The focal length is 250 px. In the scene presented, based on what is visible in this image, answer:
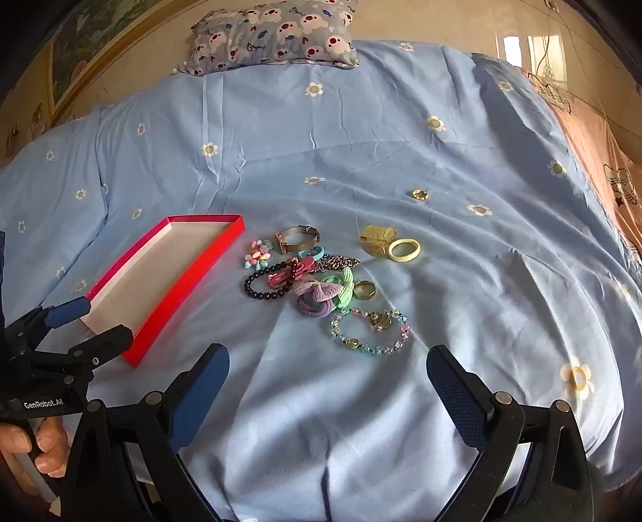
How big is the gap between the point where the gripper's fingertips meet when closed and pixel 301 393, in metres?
0.062

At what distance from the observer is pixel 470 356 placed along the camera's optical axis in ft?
0.544

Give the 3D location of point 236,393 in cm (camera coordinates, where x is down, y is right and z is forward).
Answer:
(9.1, -7.0, 16.7)

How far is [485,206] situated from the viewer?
0.359m

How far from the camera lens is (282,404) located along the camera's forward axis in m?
0.157

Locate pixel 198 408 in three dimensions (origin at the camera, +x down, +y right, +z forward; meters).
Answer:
(0.049, -0.047, 0.073)

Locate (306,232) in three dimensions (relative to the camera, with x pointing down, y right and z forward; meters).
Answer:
(-0.063, -0.028, 0.359)

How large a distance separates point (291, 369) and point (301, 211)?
0.901 ft

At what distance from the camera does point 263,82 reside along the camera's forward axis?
1.679 feet

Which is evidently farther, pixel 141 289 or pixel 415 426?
pixel 141 289

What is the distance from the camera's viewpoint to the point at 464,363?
0.162 metres

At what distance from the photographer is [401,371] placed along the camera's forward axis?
0.166 metres

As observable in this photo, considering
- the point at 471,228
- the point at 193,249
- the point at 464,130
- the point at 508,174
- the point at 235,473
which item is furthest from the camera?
the point at 464,130

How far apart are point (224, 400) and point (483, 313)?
233 mm

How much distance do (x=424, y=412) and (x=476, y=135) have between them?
624mm

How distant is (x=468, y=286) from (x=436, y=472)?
0.176m

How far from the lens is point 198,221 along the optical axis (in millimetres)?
423

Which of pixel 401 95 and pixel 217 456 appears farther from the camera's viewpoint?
pixel 401 95

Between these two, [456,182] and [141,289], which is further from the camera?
[456,182]

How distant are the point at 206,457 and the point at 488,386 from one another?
217 millimetres

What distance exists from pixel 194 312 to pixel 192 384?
208 mm

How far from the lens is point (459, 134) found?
461 mm

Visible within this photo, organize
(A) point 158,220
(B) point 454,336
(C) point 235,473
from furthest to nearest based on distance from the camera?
1. (A) point 158,220
2. (B) point 454,336
3. (C) point 235,473

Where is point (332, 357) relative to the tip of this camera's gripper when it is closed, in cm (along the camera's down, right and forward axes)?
(2.8, 0.4, 5.9)

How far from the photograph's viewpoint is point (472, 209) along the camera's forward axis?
351 millimetres

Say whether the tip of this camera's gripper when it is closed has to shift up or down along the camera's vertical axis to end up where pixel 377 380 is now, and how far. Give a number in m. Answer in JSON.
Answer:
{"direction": "down", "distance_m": 0.040}

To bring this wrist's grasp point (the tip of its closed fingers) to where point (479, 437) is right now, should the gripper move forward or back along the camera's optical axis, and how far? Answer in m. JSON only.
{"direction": "back", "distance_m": 0.073}
